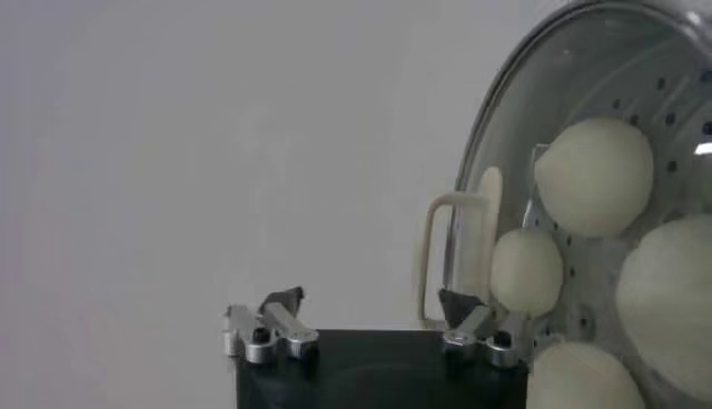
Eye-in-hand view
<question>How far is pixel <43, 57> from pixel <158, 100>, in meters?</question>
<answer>0.173</answer>
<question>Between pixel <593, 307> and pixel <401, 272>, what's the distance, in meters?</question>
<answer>0.298</answer>
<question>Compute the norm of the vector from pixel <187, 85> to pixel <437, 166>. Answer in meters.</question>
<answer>0.388</answer>
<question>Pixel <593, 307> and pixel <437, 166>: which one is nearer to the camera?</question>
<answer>pixel <593, 307></answer>
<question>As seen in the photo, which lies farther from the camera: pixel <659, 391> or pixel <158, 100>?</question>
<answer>pixel <158, 100></answer>
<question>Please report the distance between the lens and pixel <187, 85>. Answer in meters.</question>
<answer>0.538</answer>
